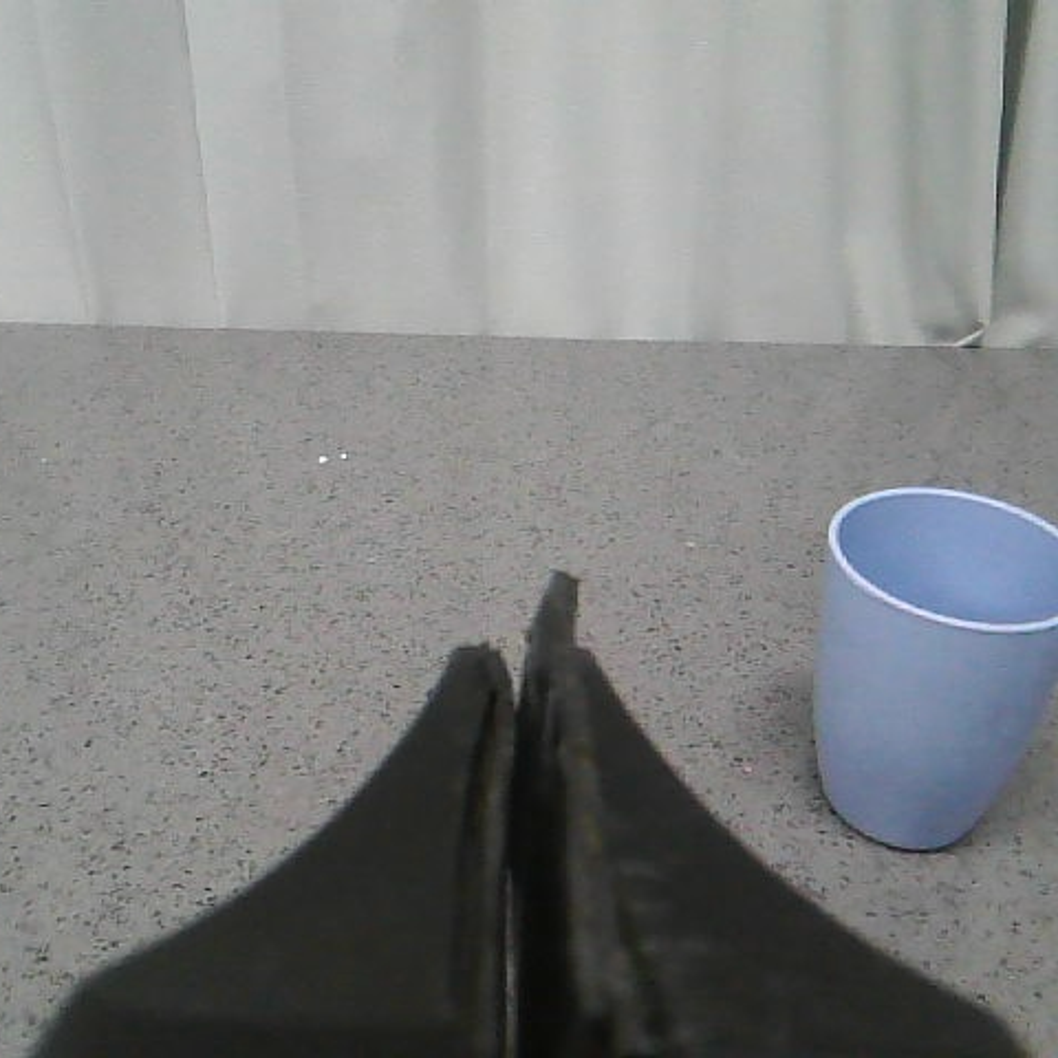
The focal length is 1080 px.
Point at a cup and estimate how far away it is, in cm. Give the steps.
Position in the image: (959, 596)
Edges: (846, 818), (990, 499)
Size in pixels = √((990 - 846)² + (818 - 499)²) = 350 px
Physical size ≈ 12.0 cm
Depth = focal length · physical size / size in pixels = 1080 · 12.0 / 350 = 37.0 cm
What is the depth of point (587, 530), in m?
0.542
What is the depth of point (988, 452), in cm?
62.1
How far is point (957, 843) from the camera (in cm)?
37.5
